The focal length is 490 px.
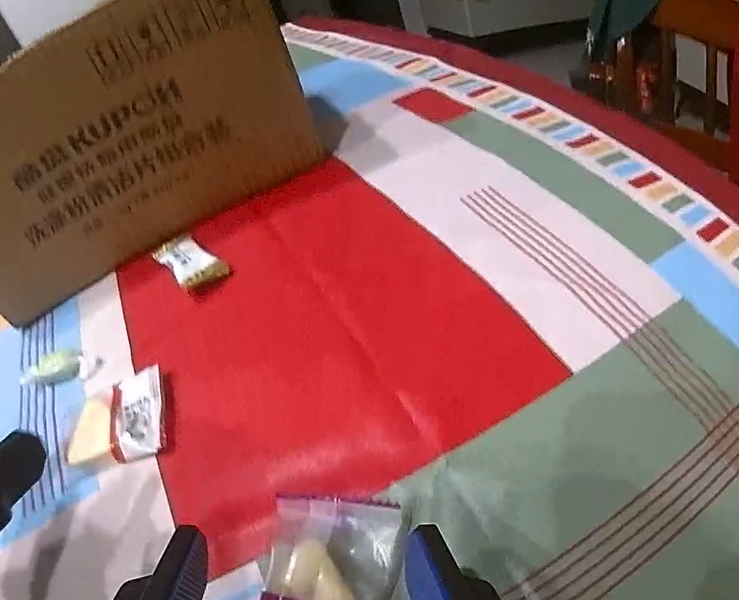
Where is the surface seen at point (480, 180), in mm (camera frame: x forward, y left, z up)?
(262, -62, 67)

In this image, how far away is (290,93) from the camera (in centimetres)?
26.1

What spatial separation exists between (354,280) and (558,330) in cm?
9.3

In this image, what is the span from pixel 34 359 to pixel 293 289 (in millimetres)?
169

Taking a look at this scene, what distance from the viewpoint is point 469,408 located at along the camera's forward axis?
169 mm

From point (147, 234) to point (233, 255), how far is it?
6.4cm

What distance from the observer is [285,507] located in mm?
149

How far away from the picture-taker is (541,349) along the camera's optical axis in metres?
0.180

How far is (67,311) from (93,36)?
17.1 centimetres

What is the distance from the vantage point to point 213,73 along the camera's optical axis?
0.763 feet

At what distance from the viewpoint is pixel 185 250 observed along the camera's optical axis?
0.257 meters

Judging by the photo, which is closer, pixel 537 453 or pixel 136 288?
pixel 537 453

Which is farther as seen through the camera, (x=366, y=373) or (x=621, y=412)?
(x=366, y=373)

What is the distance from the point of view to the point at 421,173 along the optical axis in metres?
0.277

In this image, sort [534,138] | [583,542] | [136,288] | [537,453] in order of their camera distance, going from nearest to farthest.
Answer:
1. [583,542]
2. [537,453]
3. [136,288]
4. [534,138]

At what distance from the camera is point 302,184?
0.294 m

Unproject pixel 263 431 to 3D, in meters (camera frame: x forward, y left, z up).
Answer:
(0.178, 0.040, -0.050)
